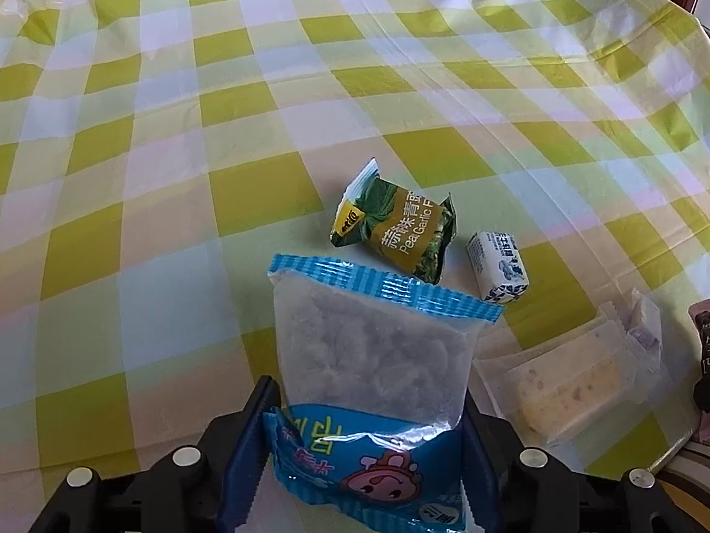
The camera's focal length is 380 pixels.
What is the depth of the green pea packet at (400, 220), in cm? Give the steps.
True span ≈ 5.5 cm
Edge pixels: (342, 197), (450, 241)
Span in the image = √((450 − 342)² + (241 − 197)²) = 117 px
Distance = focal length × true span / span in the image = 380 × 5.5 / 117 = 17.9 cm
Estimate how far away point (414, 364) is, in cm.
10.0
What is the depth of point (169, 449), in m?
0.125
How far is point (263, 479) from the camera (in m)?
0.124
